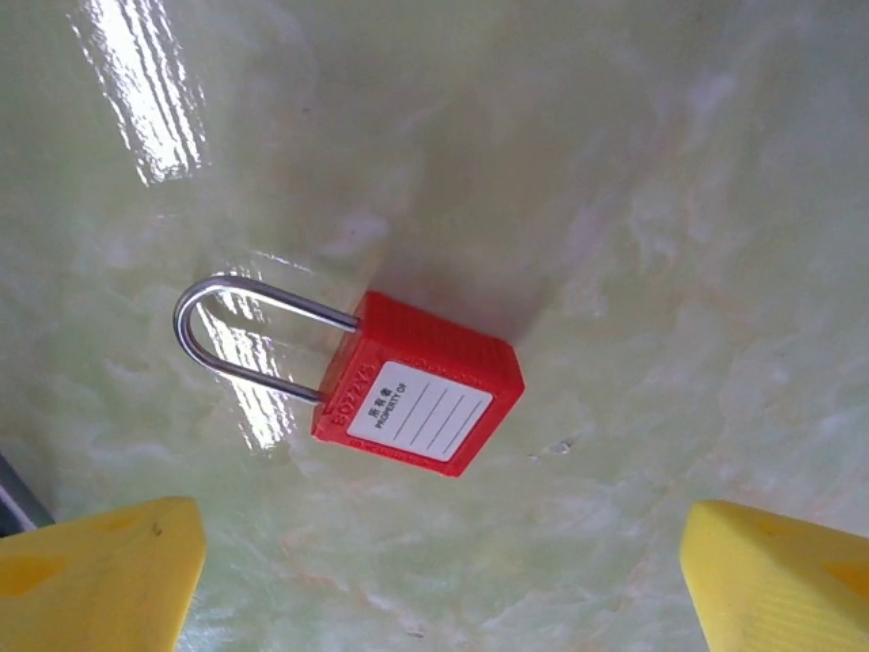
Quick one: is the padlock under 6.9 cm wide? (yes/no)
yes

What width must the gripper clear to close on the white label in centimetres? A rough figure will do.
3 cm

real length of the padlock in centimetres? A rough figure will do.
9 cm

